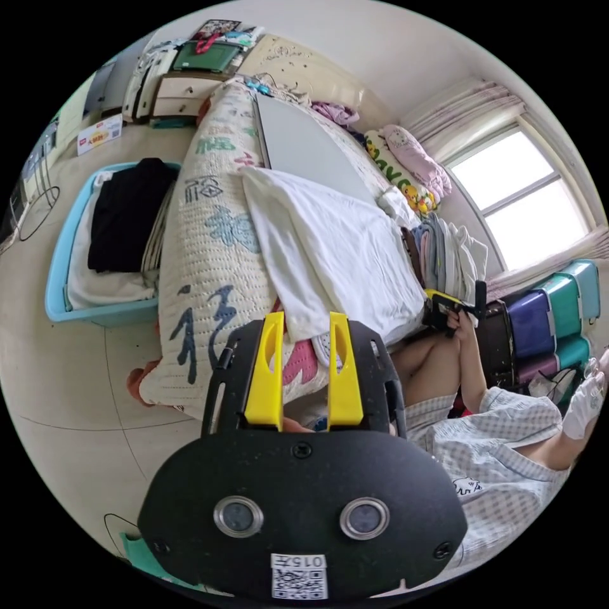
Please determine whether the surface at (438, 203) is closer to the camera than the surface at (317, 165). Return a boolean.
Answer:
False
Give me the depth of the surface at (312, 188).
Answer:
About 339 mm
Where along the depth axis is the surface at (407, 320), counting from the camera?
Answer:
About 431 mm
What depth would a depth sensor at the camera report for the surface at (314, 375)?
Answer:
About 234 mm
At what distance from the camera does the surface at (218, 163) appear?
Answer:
About 248 mm
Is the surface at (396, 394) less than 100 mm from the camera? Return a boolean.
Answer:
True
